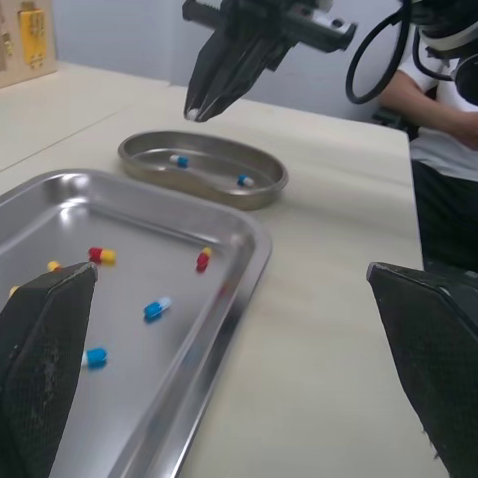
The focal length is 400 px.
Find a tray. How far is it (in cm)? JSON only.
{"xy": [219, 160], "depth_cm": 45.1}
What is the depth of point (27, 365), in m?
0.062
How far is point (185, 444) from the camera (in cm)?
16.5
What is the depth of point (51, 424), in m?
0.070
